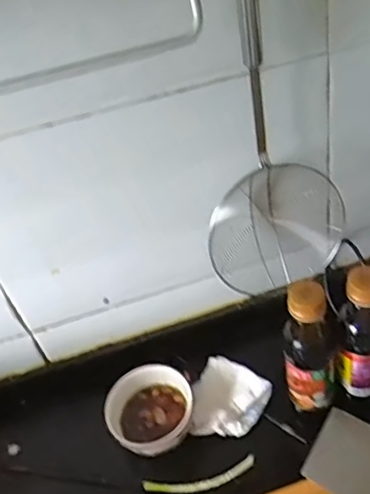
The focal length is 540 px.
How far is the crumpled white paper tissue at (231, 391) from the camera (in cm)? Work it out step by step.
Opposite edges: (192, 391), (272, 391)
Actual span ~ 11.4 cm
Span in pixels = 272 - 192 = 80 px
Distance = focal length * actual span / span in pixels = 540 * 11.4 / 80 = 77.0 cm
